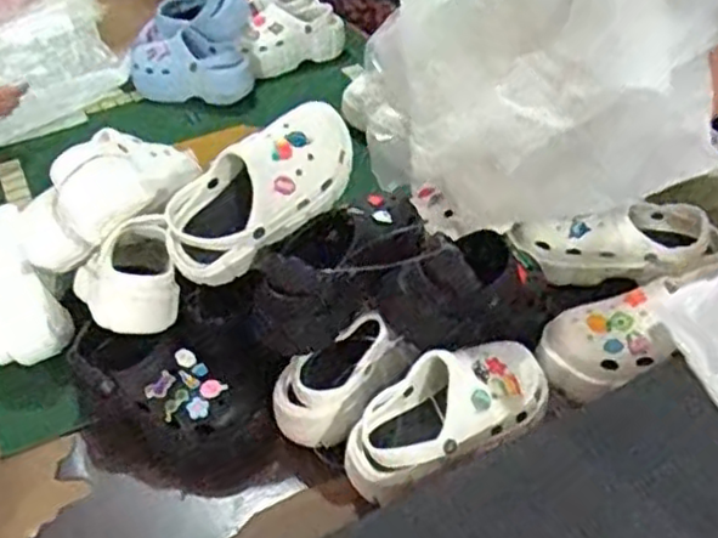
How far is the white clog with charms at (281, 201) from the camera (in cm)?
90.9
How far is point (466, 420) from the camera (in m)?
0.81
